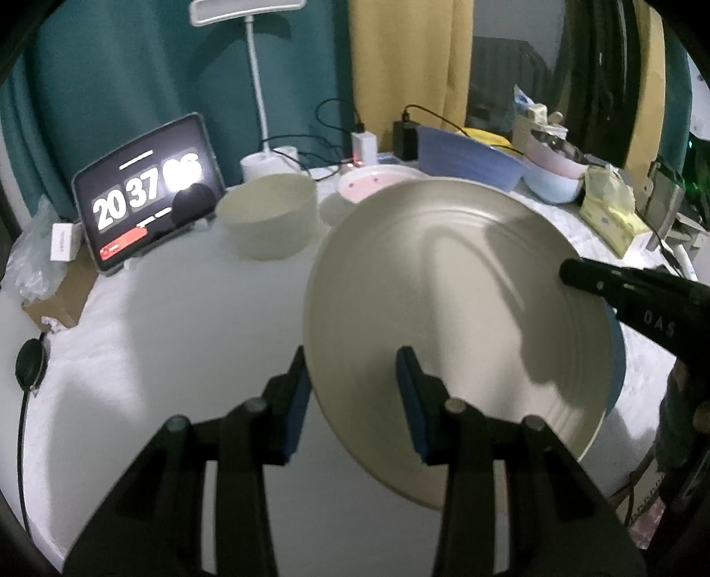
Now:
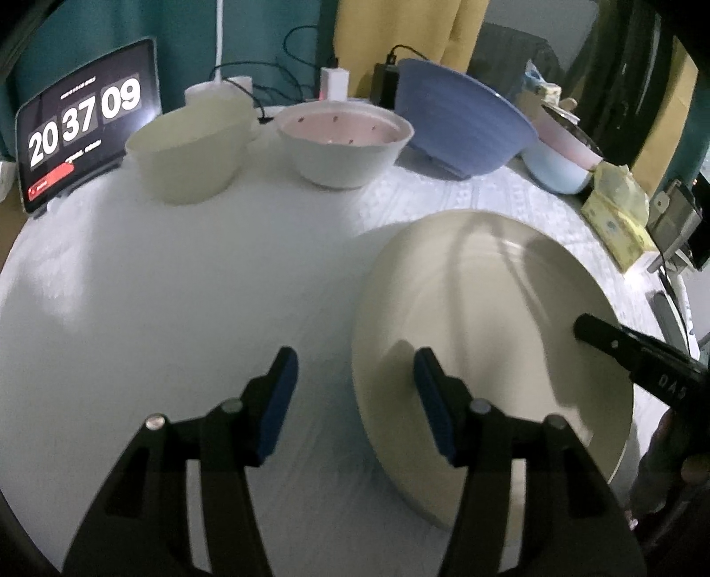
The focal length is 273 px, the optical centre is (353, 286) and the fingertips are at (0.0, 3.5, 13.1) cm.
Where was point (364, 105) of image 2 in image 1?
[395, 166]
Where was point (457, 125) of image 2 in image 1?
[467, 175]
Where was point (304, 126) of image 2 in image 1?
[355, 190]
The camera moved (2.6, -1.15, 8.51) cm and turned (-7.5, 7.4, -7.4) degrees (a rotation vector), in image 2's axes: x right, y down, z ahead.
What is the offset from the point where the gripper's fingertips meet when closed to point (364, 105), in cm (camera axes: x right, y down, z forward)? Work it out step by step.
In image 1: (395, 166)
Lens distortion: too large to triangulate
Depth by eye: about 23.8 cm
Right of the camera: about 1.1 cm
Down from the camera: about -18.7 cm
From the fingertips = (right, down, depth) - fingertips = (1.1, -18.7, 23.8) - (0.0, 3.5, 13.1) = (1.1, -22.2, 10.7) cm
Would closing now pinch that exact spot? no
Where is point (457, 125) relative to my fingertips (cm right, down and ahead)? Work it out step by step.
In image 1: (467, 175)
Lens distortion: too large to triangulate
Depth by eye: about 19.0 cm
Right of the camera: about 8.9 cm
Down from the camera: about -13.7 cm
From the fingertips = (right, down, depth) - fingertips = (8.9, -13.7, 19.0) - (0.0, 3.5, 13.1) = (8.9, -17.2, 5.9) cm
Would closing now pinch that exact spot? no
